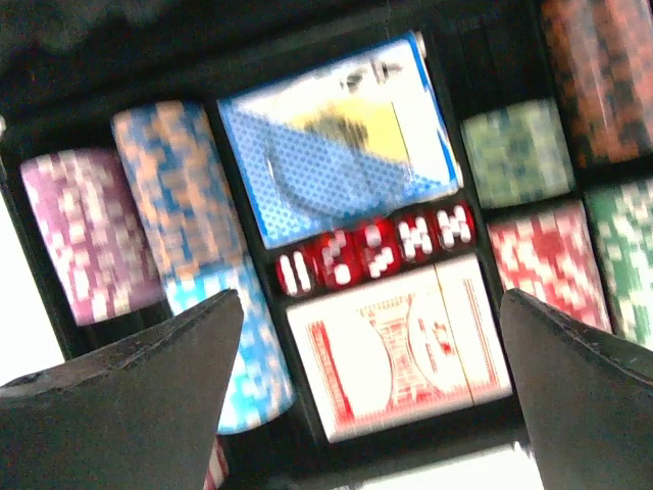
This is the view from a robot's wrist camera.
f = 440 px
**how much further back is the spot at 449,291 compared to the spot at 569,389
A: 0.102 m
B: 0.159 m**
A

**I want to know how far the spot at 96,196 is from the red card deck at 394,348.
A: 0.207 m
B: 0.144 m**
B

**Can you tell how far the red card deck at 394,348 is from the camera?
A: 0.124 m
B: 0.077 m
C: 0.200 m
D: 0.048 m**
C

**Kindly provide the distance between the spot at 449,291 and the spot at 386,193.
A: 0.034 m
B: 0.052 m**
B

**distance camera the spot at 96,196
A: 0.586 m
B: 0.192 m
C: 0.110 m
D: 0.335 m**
B

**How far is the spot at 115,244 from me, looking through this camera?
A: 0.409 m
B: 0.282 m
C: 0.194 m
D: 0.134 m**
C

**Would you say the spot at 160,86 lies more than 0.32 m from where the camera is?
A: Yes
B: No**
B

